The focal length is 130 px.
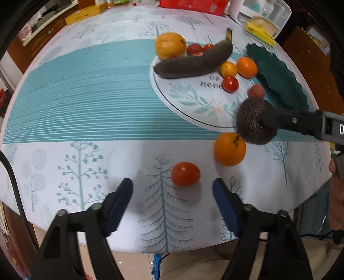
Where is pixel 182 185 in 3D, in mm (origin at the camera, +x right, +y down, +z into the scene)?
(11, 39, 126)

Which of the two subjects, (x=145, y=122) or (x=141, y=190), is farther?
(x=145, y=122)

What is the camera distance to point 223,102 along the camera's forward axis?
0.180m

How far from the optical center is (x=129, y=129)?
15.2 centimetres

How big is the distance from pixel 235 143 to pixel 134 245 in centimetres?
15.9

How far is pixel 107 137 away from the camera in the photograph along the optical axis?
0.480 ft

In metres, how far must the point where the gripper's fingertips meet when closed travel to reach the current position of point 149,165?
0.031

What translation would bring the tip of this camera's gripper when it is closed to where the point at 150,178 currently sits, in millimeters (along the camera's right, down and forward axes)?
(-22, 1, 9)

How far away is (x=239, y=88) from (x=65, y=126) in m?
0.288

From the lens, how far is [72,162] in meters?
0.132

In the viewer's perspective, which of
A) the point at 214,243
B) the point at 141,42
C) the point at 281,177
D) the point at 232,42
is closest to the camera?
the point at 214,243

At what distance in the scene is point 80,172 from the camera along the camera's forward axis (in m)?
0.131

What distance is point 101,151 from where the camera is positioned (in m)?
0.141

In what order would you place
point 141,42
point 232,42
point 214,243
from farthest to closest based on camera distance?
1. point 232,42
2. point 141,42
3. point 214,243

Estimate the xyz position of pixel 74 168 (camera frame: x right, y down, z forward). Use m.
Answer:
(-0.119, 0.028, 0.130)

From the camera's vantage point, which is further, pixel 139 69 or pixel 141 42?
pixel 141 42

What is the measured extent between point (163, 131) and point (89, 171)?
103 mm

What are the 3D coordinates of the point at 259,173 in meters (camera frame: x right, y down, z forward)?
(0.127, 0.040, 0.157)

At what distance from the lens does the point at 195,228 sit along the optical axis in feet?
0.425

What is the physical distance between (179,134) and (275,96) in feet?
0.762

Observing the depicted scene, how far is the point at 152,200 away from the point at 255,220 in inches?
4.12

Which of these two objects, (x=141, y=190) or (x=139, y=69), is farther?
(x=139, y=69)

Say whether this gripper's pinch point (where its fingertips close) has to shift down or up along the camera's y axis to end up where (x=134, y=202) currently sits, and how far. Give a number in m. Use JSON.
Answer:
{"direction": "down", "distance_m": 0.027}

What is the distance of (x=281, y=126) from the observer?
88 mm

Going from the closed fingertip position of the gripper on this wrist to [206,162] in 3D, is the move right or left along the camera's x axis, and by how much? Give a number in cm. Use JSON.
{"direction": "right", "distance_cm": 4.2}

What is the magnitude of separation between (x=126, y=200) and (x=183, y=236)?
3.30 inches

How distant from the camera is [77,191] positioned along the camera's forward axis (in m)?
0.124
